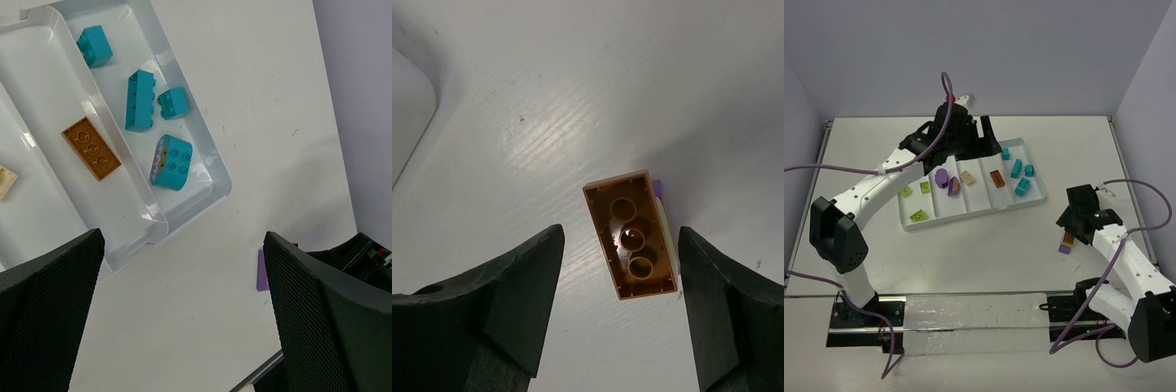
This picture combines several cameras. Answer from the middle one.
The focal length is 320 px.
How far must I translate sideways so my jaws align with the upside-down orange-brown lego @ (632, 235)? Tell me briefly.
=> Should be 6 mm right.
